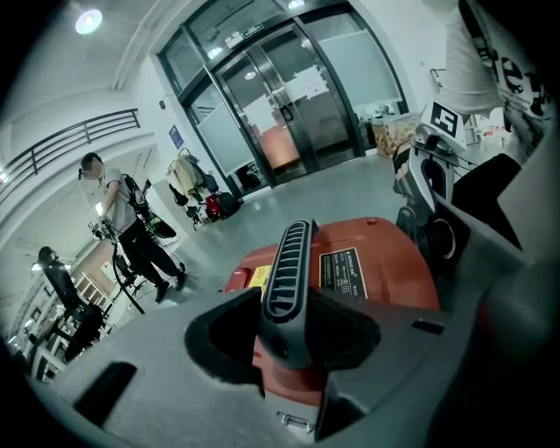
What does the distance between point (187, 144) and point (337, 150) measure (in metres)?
2.813

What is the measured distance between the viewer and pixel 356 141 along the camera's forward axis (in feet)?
5.682

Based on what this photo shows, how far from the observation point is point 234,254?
1171mm

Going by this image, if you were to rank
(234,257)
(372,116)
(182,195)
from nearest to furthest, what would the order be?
(234,257)
(372,116)
(182,195)

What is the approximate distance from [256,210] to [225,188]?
1.280 m

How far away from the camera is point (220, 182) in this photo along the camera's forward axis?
2621mm

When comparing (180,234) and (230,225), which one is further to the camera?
(180,234)

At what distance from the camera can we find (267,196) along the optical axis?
7.527ft

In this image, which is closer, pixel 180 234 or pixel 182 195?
pixel 182 195

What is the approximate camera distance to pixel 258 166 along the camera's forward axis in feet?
7.992

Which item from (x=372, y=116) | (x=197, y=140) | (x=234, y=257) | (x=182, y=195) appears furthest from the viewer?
(x=182, y=195)

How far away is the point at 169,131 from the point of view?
1.975 metres

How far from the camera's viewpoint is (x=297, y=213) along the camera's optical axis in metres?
1.305

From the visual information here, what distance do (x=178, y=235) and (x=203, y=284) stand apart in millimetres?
3301

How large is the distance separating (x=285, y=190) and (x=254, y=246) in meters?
1.267

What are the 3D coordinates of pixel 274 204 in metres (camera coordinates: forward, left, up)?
(1.820, 0.073, 0.251)

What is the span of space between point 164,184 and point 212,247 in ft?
8.883

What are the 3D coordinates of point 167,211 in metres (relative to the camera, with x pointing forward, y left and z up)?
(2.761, 2.849, 0.280)

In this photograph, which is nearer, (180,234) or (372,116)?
(372,116)

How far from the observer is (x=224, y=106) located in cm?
184.2

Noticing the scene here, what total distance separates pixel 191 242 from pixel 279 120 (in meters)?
2.682

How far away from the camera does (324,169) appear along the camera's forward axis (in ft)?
7.064

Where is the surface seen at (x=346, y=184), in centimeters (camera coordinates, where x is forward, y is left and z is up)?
(136.2, -75.9, 43.1)
